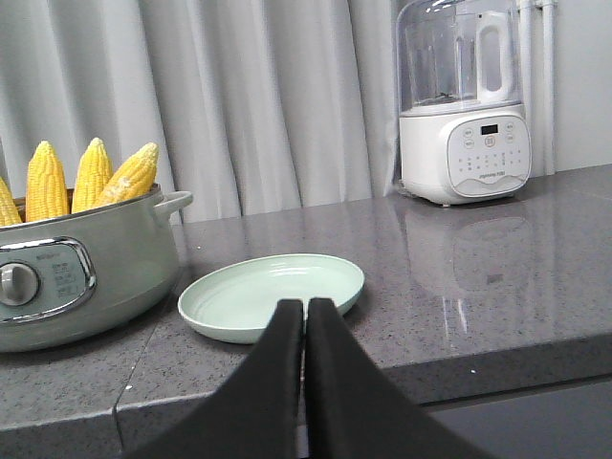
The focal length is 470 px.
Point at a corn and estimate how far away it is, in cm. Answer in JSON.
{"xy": [45, 193], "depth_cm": 59.3}
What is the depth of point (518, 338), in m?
0.40
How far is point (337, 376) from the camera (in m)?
0.08
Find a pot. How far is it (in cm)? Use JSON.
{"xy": [81, 273], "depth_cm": 45.2}
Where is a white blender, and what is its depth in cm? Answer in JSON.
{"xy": [464, 134], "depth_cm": 78.2}
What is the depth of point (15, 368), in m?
0.46
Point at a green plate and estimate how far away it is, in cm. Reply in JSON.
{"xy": [228, 305], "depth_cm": 51.7}
